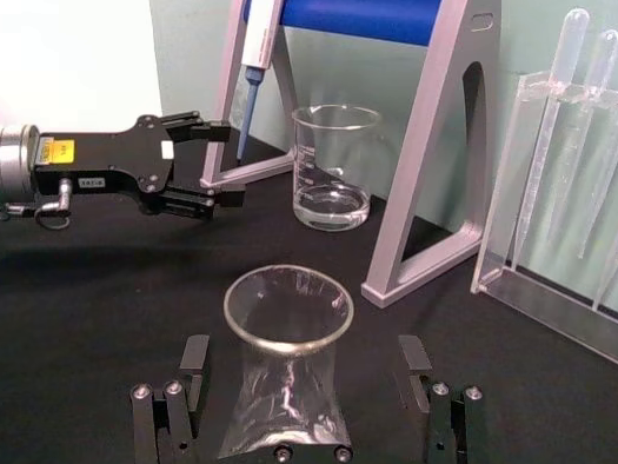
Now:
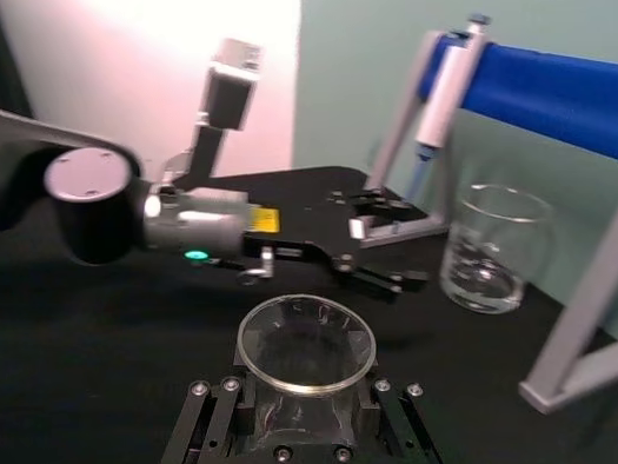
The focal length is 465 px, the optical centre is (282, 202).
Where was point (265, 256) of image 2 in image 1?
[62, 189]
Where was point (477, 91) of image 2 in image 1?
[292, 3]
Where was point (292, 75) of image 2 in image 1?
[145, 35]
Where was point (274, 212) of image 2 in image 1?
[70, 142]
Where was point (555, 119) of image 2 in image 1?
[359, 17]
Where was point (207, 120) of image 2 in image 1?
out of view
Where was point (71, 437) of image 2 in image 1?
out of view
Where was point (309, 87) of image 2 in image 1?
[163, 45]
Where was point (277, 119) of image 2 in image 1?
[137, 84]
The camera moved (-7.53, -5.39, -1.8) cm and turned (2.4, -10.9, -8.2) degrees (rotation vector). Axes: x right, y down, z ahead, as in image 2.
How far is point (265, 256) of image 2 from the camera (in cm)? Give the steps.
Match in image 1: (62, 189)
Lens distortion: small
Corrected for the turn = (62, 189) rotated by (-2.4, 10.9, 8.2) degrees = (165, 186)
Shift in x = 165 - 265 = -100 px
Pixels from centre = 165 - 282 = -117 px
Depth = (focal length * move right - pixels from centre * move ahead) / shift = (465 * (-7.53) - (-117) * (-1.8)) / (-100) = (-3501.45 - 210.6) / (-100) = -3712.05 / (-100) = 37.1 cm
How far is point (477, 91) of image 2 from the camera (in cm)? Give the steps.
Match in image 1: (292, 3)
Lens distortion: small
Corrected for the turn = (292, 3) rotated by (-2.4, 10.9, 8.2) degrees = (408, 30)
Shift in x = 408 - 477 = -69 px
Pixels from centre = 408 - 282 = 126 px
Depth = (focal length * move right - pixels from centre * move ahead) / shift = (465 * (-7.53) - 126 * (-1.8)) / (-69) = (-3501.45 - (-226.8)) / (-69) = -3274.65 / (-69) = 47.5 cm
